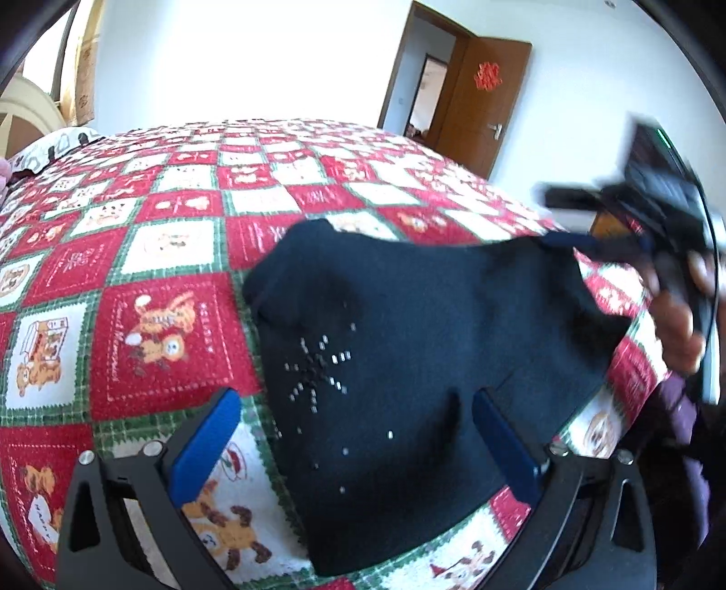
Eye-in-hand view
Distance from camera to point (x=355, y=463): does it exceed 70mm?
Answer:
Yes.
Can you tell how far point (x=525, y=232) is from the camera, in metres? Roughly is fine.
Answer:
About 0.38m.
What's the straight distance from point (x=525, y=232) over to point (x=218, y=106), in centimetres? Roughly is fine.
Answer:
About 227cm.
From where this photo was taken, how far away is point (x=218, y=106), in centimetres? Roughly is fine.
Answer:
About 152cm.
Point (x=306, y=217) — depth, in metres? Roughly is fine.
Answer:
About 0.27m.
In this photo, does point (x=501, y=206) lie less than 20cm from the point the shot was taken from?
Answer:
No.
